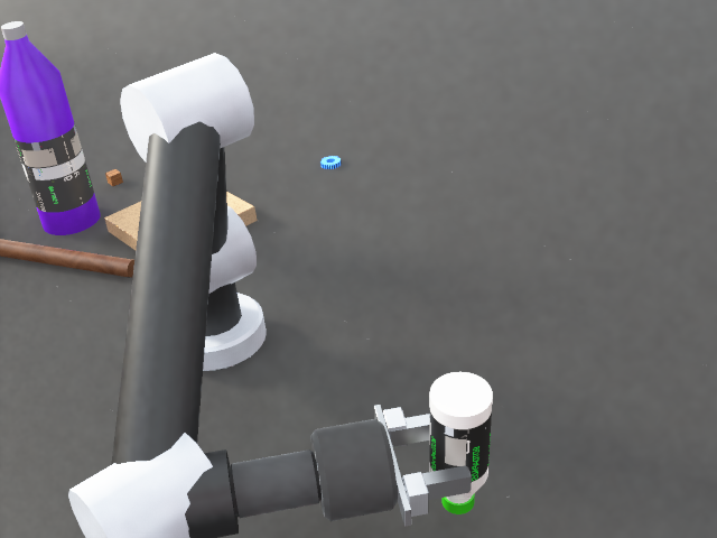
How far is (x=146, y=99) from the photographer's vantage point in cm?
93.1

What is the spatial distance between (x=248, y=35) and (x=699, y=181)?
3.562 feet

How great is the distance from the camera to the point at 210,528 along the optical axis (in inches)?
31.48

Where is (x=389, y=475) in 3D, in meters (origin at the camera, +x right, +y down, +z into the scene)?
(0.026, 0.172, 0.807)

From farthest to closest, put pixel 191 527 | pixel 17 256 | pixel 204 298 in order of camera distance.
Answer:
pixel 17 256, pixel 204 298, pixel 191 527

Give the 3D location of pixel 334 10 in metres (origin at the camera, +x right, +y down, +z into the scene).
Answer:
(-0.054, -0.582, 2.189)

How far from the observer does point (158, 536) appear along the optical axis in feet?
2.556

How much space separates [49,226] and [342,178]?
0.450 m

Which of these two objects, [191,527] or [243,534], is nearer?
[191,527]

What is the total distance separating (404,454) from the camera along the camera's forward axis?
100.7 centimetres

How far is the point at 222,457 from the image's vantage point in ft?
2.676

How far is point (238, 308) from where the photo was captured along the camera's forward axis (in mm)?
1167

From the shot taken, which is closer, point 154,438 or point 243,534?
point 154,438

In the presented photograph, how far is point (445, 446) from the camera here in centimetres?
81.9

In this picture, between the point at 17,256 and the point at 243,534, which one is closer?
the point at 243,534

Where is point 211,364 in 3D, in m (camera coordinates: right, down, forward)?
(-0.174, 0.113, 1.144)

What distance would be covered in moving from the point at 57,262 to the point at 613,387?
78.2cm

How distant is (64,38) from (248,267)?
1.319m

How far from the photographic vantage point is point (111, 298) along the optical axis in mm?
1304

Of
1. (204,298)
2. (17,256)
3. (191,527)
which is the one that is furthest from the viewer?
(17,256)

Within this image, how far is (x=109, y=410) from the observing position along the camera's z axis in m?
1.112

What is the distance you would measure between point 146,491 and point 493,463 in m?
0.369

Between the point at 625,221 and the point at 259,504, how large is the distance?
2.428 ft
